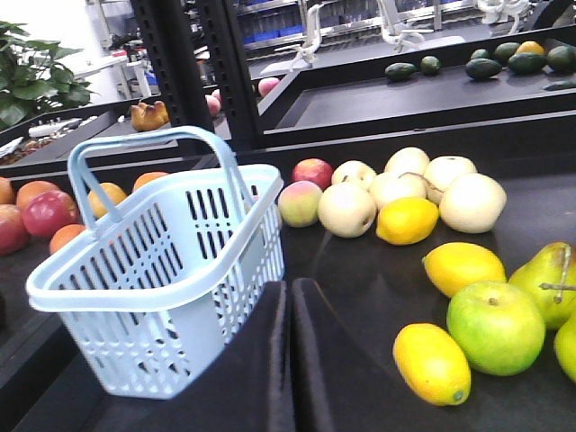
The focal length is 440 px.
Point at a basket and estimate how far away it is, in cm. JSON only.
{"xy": [170, 297], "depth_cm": 35.5}
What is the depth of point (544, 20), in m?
2.194
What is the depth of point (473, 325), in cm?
38.5
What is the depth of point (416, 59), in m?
1.525
